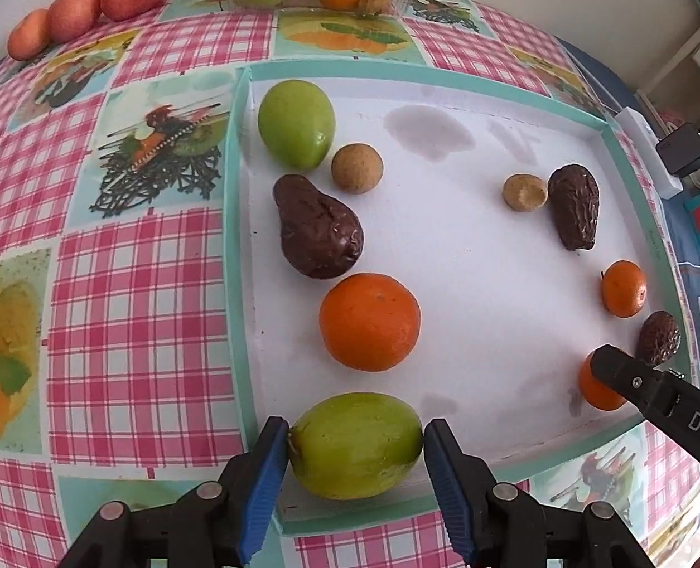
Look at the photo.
Relative to the camera, the wrinkled dark brown avocado @ (317, 227) sits at a depth of one hundred twenty-seven millimetres.
Between the large orange @ (370, 322) and the small round tan fruit @ (357, 167), the one that comes first in depth is the large orange.
The spot at pixel (193, 401) and the glossy green oval fruit @ (356, 445) are seventy-six millimetres apart.
Seen from the camera, the glossy green oval fruit @ (356, 445) lies at a depth of ninety-eight millimetres.
Of the spot at pixel (305, 64) and the spot at pixel (276, 461), the one with the larger depth is the spot at pixel (305, 64).
From the viewpoint of this photo, the spot at pixel (614, 215) is two hundred thirteen millimetres away.
